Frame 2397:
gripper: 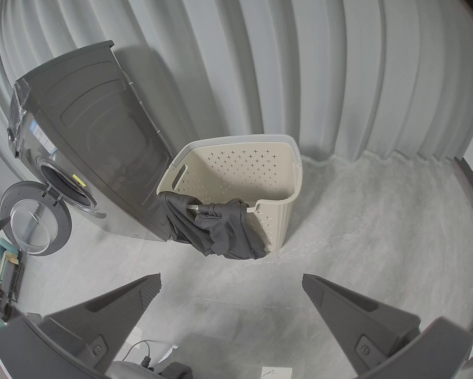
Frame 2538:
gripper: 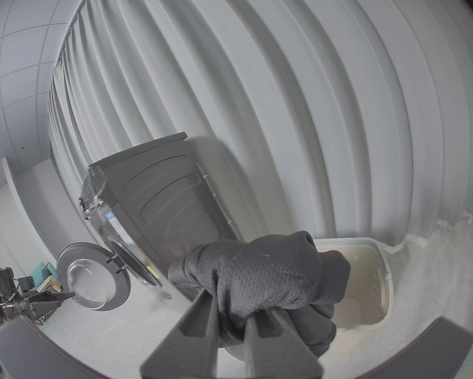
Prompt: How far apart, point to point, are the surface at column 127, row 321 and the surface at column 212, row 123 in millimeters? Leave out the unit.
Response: 1468

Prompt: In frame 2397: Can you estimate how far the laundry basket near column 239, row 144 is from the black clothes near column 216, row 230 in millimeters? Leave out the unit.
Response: 290

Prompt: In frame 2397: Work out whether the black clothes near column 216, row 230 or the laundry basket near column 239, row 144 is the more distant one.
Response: laundry basket

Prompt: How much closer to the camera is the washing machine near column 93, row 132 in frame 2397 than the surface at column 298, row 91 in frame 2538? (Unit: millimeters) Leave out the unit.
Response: 153

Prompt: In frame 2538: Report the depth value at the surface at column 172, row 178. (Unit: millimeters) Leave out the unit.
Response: 505

